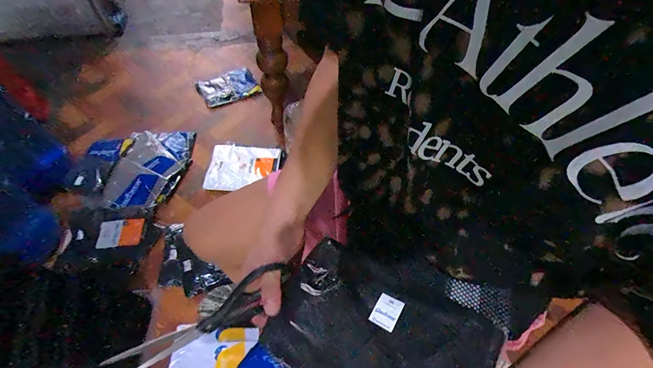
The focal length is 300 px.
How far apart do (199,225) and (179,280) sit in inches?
22.73

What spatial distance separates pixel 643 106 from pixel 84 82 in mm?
1675

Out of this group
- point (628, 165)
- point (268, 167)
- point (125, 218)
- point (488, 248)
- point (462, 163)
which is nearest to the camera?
point (628, 165)

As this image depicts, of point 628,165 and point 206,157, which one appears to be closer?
point 628,165

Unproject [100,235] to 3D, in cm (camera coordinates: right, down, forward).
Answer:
(-75.6, 17.3, 101.4)

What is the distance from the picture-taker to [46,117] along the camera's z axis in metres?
1.268

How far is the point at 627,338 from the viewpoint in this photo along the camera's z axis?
248mm

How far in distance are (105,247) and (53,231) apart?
17.9 centimetres

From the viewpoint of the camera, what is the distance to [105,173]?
1186 millimetres

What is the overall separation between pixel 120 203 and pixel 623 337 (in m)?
1.343

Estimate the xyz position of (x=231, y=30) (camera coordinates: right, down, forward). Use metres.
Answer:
(-0.596, -0.957, 1.895)

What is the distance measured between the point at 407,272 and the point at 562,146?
0.190 metres

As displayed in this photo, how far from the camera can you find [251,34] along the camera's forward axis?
1.927 m

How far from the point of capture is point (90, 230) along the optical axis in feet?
3.491

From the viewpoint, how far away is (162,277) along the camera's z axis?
1.003m

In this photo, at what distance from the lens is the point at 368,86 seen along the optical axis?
12.09 inches

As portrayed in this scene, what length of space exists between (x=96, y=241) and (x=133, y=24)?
1.695m

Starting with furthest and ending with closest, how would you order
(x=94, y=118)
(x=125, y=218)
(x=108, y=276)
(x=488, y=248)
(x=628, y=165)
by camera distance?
(x=94, y=118)
(x=125, y=218)
(x=108, y=276)
(x=488, y=248)
(x=628, y=165)

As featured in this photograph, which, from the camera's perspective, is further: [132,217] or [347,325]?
[132,217]

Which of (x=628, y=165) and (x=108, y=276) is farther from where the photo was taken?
(x=108, y=276)

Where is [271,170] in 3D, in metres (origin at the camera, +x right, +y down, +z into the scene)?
(-0.234, -0.059, 1.290)

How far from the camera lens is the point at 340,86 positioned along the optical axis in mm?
328

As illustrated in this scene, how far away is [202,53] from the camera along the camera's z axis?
1.744 meters
